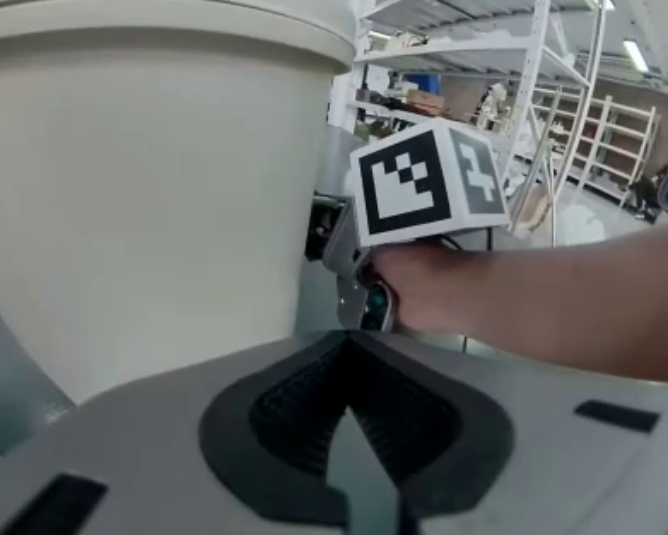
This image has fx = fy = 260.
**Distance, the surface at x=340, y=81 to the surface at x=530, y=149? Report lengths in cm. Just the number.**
204.1

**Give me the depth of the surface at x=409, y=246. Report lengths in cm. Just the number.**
17.1

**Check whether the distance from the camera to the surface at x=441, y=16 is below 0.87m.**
No.

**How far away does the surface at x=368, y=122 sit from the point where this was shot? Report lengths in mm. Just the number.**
2477

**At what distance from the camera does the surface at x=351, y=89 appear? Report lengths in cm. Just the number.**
216.1

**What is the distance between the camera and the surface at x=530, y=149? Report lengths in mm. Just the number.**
888

